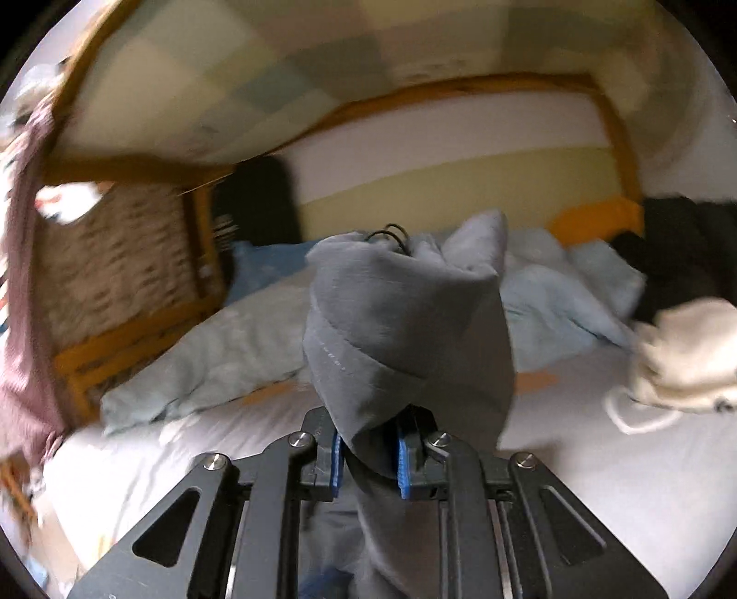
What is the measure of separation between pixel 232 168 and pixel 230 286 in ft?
1.947

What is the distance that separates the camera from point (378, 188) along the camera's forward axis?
3.518ft

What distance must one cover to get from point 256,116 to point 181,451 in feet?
3.230

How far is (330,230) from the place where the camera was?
1166mm

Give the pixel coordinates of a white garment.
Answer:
[682,364]

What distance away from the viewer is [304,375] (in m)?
0.710

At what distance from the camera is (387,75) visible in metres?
0.706

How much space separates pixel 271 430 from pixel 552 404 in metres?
0.503

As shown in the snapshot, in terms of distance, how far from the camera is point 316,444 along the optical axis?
76 millimetres

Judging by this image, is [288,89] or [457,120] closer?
[288,89]

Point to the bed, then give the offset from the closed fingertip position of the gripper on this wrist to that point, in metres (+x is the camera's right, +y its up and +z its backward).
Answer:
(575, 414), offset (0.305, -0.116, -0.183)

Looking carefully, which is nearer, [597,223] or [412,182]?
[597,223]

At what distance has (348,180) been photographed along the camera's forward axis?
1096mm

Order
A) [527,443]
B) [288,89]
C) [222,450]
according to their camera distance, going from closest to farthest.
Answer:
[527,443]
[222,450]
[288,89]

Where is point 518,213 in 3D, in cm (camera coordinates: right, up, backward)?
(59.1, 38.0, -94.8)

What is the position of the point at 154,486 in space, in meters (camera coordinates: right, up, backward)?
(-0.369, -0.305, -0.312)

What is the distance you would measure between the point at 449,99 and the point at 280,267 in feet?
3.306

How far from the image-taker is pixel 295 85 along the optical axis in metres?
0.631

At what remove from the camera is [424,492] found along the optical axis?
0.063m
